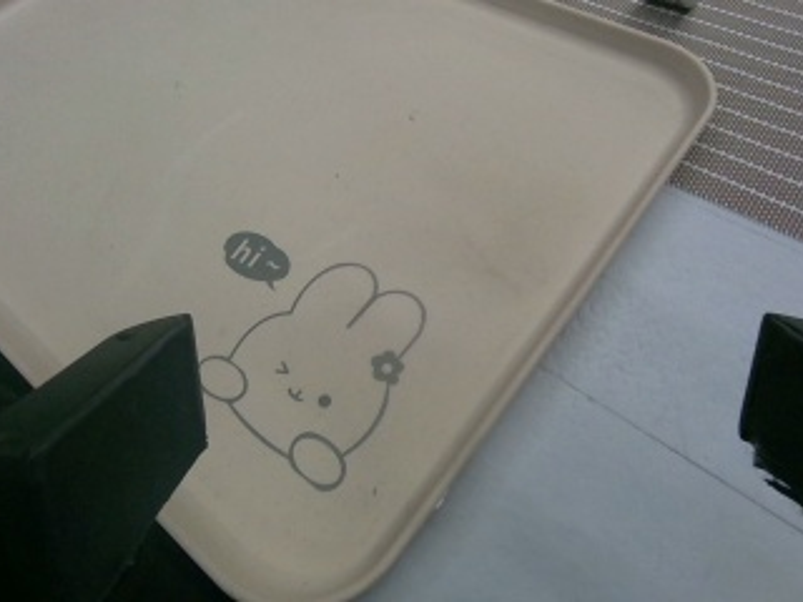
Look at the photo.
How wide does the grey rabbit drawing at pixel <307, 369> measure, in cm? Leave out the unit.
6.9
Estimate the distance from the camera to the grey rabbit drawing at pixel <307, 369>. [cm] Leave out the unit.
19.0
